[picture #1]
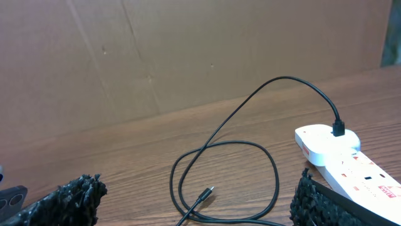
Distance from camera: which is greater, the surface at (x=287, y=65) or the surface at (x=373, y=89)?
the surface at (x=287, y=65)
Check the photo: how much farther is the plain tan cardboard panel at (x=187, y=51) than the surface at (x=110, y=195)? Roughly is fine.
20 cm
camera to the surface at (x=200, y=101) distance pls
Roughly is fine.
64 cm
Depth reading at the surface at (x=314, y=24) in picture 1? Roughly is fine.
54 cm
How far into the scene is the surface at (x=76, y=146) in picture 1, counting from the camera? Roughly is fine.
59 cm
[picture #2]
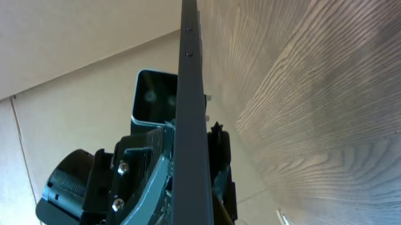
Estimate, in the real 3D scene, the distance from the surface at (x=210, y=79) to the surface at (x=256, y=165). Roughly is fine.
32 cm
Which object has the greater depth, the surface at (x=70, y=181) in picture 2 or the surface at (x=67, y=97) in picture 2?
the surface at (x=67, y=97) in picture 2
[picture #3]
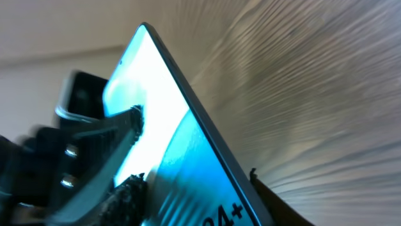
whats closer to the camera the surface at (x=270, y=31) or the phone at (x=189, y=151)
the phone at (x=189, y=151)
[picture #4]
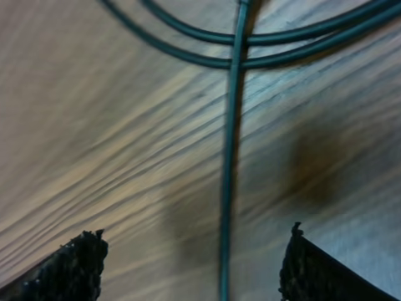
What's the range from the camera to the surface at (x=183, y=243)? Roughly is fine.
14 cm
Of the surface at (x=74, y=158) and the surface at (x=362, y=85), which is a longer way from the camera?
the surface at (x=74, y=158)
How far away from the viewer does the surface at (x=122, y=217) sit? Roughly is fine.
15 cm
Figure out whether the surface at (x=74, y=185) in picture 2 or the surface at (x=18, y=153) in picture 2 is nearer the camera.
the surface at (x=74, y=185) in picture 2
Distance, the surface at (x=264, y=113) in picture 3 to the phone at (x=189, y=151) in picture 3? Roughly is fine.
20 cm
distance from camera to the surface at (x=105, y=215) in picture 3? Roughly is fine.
6 cm
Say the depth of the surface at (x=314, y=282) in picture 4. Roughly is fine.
7 cm
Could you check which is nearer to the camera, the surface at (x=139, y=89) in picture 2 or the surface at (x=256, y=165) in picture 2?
the surface at (x=139, y=89) in picture 2
